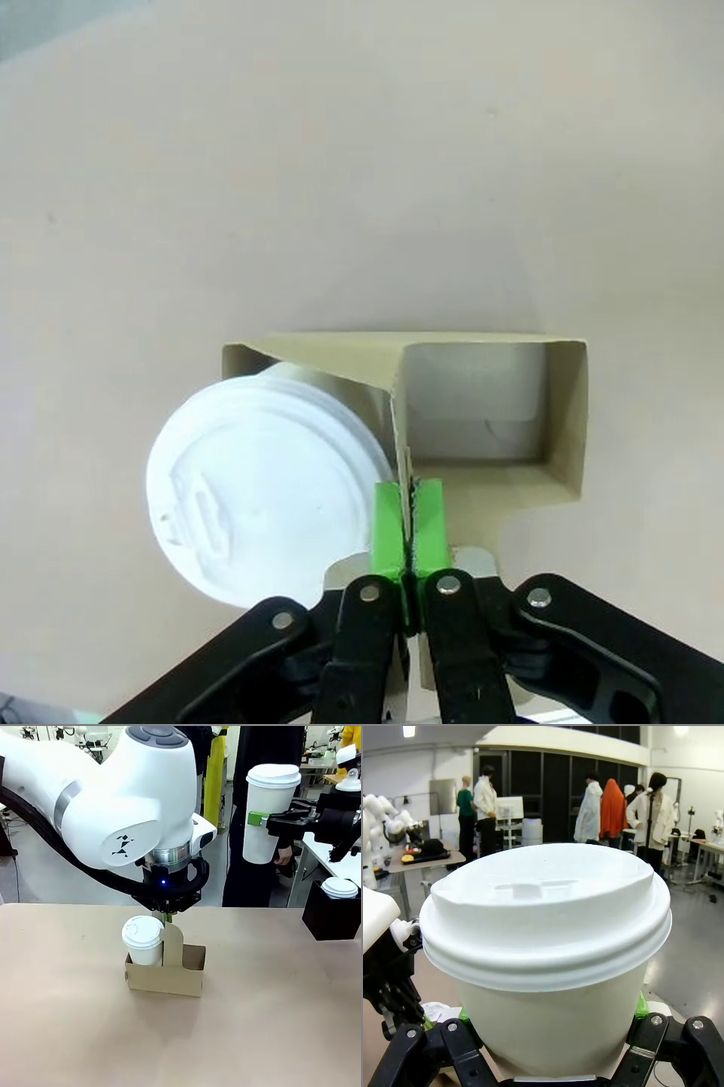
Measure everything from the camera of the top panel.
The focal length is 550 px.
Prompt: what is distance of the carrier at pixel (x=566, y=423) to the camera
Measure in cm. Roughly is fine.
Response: The depth at the carrier at pixel (x=566, y=423) is 32 cm.

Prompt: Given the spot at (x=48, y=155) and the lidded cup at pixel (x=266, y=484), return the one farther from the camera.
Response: Seen from the camera, of the spot at (x=48, y=155) and the lidded cup at pixel (x=266, y=484) the further one is the spot at (x=48, y=155).

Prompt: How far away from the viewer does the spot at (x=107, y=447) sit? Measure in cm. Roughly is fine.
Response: The spot at (x=107, y=447) sits 37 cm from the camera.

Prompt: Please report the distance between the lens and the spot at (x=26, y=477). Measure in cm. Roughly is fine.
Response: In camera coordinates, the spot at (x=26, y=477) has a depth of 38 cm.

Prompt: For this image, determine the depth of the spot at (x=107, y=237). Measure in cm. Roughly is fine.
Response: The z-distance from the camera to the spot at (x=107, y=237) is 37 cm.

